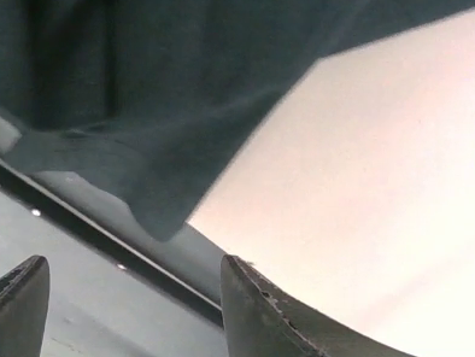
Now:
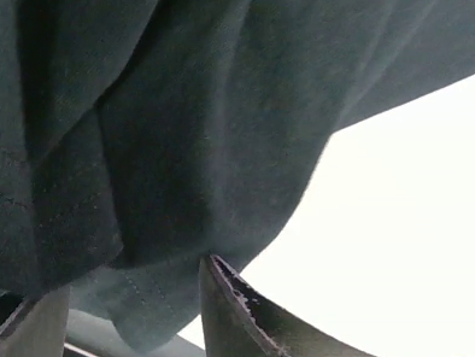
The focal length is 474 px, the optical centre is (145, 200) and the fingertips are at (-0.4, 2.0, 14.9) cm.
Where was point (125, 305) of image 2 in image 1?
[134, 190]
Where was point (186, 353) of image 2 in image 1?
[201, 248]
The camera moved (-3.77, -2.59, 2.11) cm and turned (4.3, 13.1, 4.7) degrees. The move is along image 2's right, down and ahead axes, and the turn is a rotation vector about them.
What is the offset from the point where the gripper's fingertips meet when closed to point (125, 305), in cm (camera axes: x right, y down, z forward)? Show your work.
Same point in image 1: (134, 190)
Lens distortion: small
With the camera's turn undone = (134, 190) rotated by (-4.3, -13.1, -4.7) degrees = (24, 232)
Disparity in x = 24 − 125 = -101 px
Pixels from centre = 24 − 145 = -121 px
Depth = (focal length × move right − pixels from centre × move ahead) / disparity = (474 × (-3.77) − (-121) × 2.11) / (-101) = (-1786.98 − (-255.31)) / (-101) = -1531.67 / (-101) = 15.2 cm
Right of the camera = (x − centre x) × depth / focal length = (125 − 145) × 15.2 / 474 = -0.6 cm
Down from the camera = (y − centre y) × depth / focal length = (305 − 200) × 15.2 / 474 = 3.4 cm
From the fingertips = (right, down, depth) − fingertips = (-0.6, 3.4, 15.2) − (-0.4, 2.0, 14.9) = (-0.2, 1.4, 0.3) cm
Between the fingers? maybe
